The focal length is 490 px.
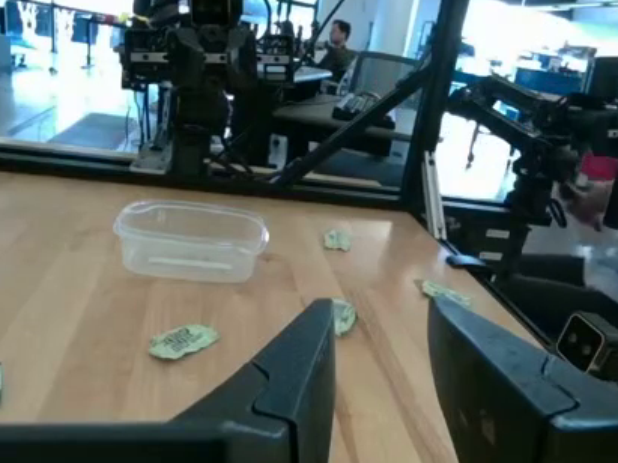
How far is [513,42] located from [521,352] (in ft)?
16.192

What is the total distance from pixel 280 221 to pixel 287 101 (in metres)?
0.672

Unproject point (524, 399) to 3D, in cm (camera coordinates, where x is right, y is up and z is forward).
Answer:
(2.8, -2.2, 6.3)

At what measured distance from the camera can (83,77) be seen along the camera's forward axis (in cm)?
442.2

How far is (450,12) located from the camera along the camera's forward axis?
0.682 metres

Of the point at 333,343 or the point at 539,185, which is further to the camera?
the point at 539,185

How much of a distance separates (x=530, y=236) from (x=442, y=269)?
0.371 meters

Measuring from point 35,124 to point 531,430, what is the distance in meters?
4.174

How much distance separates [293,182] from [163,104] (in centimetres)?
22.9

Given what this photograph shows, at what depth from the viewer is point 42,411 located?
302mm

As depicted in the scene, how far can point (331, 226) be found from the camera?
68.3 cm

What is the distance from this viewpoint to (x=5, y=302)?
15.72 inches

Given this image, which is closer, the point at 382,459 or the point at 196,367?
the point at 382,459

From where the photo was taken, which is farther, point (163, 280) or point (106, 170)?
point (106, 170)

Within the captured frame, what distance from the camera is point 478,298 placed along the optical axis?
53.6cm

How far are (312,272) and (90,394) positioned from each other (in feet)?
0.871

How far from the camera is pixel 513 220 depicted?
0.825 metres

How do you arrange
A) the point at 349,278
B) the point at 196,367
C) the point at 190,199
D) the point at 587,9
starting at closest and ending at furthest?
the point at 196,367 < the point at 349,278 < the point at 190,199 < the point at 587,9

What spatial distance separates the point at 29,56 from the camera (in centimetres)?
431.8

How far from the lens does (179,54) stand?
0.513m

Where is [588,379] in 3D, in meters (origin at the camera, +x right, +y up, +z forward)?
(0.039, -0.021, 0.066)

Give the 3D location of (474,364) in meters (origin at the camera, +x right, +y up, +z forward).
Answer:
(0.027, -0.022, 0.079)

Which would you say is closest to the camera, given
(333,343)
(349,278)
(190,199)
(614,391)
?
(614,391)
